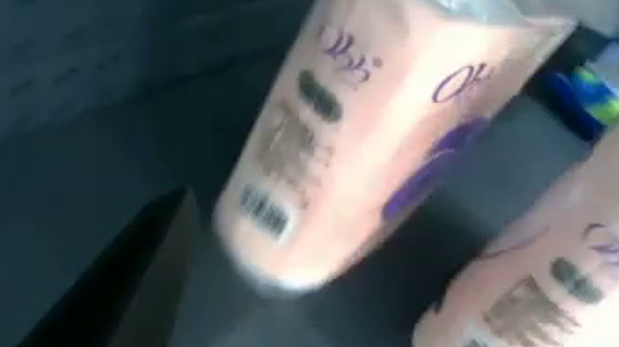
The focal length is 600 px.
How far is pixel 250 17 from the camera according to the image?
43.6 centimetres

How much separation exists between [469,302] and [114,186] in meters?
0.203

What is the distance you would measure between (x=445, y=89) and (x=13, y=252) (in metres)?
0.213

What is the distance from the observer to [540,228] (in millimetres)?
272

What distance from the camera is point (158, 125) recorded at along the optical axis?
0.388 meters

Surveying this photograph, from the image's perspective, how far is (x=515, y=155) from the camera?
52.1cm

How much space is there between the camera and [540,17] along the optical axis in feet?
0.772

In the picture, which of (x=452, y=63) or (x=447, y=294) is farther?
(x=447, y=294)

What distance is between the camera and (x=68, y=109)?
358 mm

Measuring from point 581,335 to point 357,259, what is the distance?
133 millimetres

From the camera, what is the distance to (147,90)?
0.404 m

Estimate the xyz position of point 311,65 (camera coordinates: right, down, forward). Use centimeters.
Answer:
(0.2, -4.5, 26.3)

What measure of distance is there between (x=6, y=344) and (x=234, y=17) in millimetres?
246

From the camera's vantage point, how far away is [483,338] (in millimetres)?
296

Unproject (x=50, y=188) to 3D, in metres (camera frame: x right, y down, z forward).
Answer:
(-0.132, 0.009, 0.327)

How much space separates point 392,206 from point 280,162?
0.064 metres

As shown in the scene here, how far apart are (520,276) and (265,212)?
0.129 m

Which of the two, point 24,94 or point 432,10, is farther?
point 24,94

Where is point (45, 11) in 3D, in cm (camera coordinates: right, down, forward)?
(-12.1, -7.4, 30.4)

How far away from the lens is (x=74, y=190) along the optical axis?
33.2 centimetres

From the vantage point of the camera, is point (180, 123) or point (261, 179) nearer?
point (261, 179)
